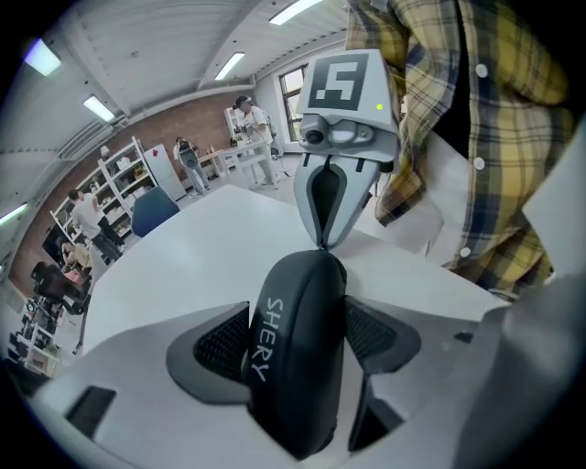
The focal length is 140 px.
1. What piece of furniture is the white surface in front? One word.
Table
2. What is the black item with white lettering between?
The black item is between the two gripper fingers at the bottom of the view.
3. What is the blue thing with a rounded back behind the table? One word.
Chair
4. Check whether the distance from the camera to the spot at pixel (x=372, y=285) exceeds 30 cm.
no
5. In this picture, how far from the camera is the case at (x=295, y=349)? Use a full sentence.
In camera coordinates, the case at (x=295, y=349) has a depth of 7.3 cm.
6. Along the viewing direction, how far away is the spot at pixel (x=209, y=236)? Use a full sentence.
The image puts the spot at pixel (x=209, y=236) at a depth of 25.0 cm.
